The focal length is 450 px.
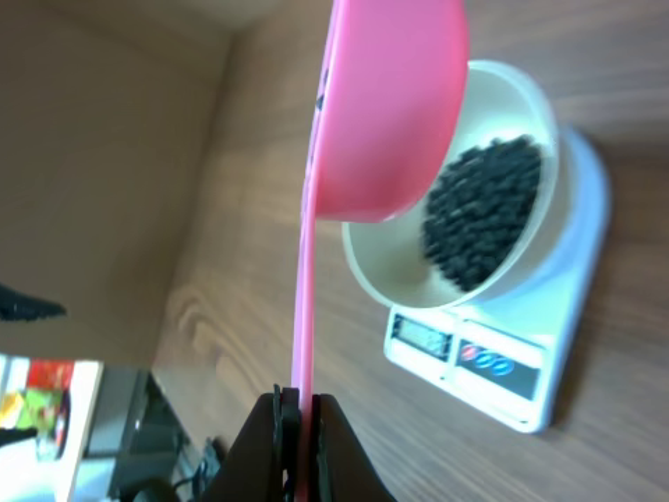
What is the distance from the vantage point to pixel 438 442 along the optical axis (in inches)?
15.14

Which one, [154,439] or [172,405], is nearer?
[172,405]

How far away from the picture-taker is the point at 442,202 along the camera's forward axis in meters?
0.36

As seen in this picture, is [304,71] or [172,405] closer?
[304,71]

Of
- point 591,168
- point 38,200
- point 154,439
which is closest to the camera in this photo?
point 591,168

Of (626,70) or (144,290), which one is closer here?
(626,70)

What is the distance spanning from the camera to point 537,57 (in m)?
0.38

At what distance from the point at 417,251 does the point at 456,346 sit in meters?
0.08

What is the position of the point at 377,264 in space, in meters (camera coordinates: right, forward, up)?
(0.033, 0.358, -0.010)

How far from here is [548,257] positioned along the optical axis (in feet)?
0.97

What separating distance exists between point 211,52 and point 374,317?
75.6 cm

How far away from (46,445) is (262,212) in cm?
223.7

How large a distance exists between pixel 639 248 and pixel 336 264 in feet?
1.00

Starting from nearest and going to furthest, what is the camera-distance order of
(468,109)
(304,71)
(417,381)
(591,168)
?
(591,168) < (468,109) < (417,381) < (304,71)

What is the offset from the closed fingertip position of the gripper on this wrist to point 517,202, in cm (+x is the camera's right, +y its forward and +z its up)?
(12.8, 21.3, 6.6)

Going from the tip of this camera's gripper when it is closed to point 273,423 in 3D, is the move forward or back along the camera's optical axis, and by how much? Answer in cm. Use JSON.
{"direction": "back", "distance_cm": 1.8}

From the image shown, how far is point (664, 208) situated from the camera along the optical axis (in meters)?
0.29

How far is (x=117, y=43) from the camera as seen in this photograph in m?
0.85

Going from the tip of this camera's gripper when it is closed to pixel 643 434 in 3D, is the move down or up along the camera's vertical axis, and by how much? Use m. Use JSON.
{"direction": "down", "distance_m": 0.073}

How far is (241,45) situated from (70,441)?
6.872 ft

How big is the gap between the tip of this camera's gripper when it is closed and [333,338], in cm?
42.7

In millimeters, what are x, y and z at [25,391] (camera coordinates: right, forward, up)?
(-1527, 2110, -695)

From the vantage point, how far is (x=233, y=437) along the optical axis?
65.8 centimetres

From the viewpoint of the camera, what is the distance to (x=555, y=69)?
1.189ft

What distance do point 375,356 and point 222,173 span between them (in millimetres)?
565

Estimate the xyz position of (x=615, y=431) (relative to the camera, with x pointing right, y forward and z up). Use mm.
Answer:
(171, 288, -111)

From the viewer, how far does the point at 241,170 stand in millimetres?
810
